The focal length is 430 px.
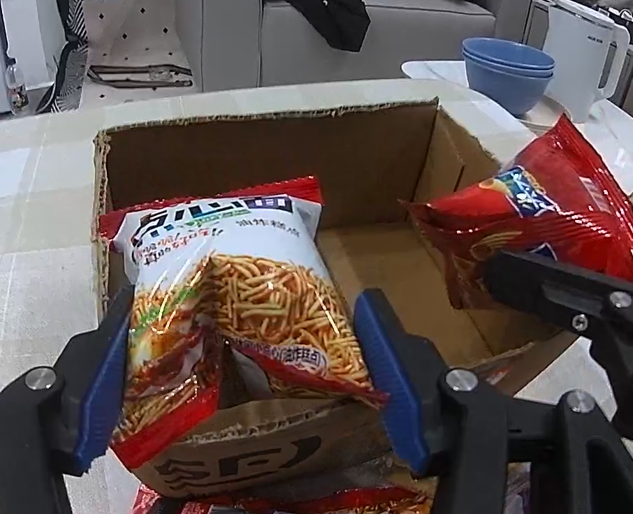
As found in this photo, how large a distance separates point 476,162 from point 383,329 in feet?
0.69

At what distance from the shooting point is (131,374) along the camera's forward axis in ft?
0.32

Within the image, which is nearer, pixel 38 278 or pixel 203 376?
pixel 203 376

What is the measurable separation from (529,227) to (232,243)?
0.414 feet

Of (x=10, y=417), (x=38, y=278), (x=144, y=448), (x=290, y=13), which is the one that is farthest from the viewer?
(x=290, y=13)

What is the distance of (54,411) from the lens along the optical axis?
68mm

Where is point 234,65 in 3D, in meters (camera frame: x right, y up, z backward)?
(-0.252, 0.604, -1.253)

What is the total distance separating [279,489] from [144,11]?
2.01 metres

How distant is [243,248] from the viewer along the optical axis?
117 mm

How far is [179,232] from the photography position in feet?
0.41

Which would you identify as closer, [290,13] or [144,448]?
[144,448]

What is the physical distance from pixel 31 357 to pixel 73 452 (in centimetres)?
24.6

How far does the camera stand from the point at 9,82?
4.038ft

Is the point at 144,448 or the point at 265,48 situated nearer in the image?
the point at 144,448

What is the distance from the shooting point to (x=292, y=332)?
10.8 cm

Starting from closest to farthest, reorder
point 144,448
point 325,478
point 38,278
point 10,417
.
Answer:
1. point 10,417
2. point 144,448
3. point 325,478
4. point 38,278

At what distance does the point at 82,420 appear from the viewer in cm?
6.9

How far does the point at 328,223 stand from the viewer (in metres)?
0.35

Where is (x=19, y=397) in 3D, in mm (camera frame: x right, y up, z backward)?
(-55, -30, -66)

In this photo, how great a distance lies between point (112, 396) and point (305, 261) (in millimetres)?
62

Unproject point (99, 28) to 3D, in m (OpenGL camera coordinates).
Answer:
(-0.975, 1.027, -1.585)

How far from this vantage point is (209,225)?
12.5cm

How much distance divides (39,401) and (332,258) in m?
0.28
